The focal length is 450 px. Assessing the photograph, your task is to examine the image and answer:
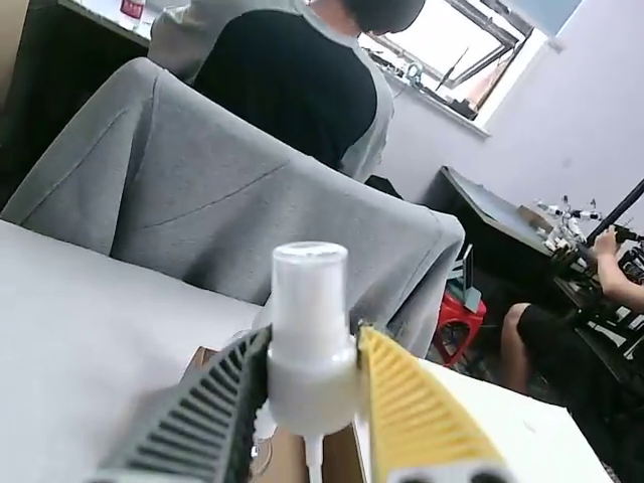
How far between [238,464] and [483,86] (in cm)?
266.5

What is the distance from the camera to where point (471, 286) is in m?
1.888

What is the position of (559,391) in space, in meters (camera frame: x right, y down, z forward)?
(0.813, 0.510, 1.567)

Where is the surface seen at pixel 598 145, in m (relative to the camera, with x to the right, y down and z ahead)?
(1.549, -0.552, 2.569)

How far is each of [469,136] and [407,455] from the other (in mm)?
2623

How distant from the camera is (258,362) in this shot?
0.114 metres

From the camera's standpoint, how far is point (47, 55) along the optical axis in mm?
1323

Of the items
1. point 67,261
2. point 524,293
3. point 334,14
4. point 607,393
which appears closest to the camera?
point 67,261

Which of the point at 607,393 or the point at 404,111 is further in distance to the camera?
the point at 404,111

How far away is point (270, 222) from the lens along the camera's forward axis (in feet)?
1.714

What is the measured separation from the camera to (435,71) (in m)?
2.409

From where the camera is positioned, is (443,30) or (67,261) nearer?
(67,261)

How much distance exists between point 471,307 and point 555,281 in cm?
47.8

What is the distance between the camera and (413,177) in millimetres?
2548

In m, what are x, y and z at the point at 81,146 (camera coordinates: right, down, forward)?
(-0.260, -0.104, 0.490)

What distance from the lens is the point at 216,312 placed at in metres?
0.534

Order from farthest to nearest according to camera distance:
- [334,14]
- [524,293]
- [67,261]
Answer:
1. [524,293]
2. [334,14]
3. [67,261]

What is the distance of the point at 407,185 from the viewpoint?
8.416ft

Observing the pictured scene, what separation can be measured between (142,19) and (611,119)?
94.61 inches

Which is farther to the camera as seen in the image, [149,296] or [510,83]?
[510,83]

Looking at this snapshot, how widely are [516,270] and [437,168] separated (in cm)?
74.3

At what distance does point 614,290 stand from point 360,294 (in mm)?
1413

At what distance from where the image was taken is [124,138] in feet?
1.582
